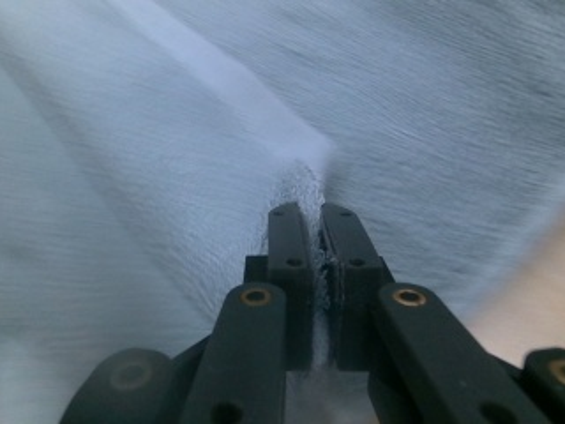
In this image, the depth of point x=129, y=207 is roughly 14.7 cm.
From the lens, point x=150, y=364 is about 5.6 cm away.
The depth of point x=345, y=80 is 16.8 cm.
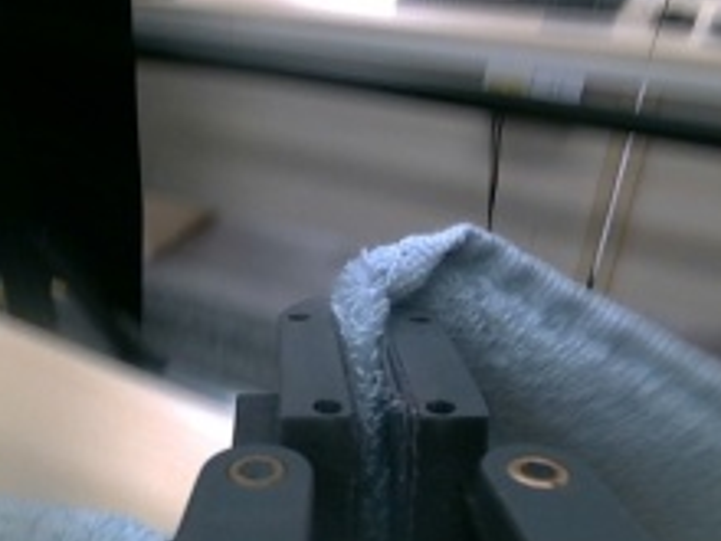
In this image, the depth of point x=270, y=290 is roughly 180.7 cm.
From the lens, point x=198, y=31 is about 125.4 cm away.
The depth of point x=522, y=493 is 7.2 cm.
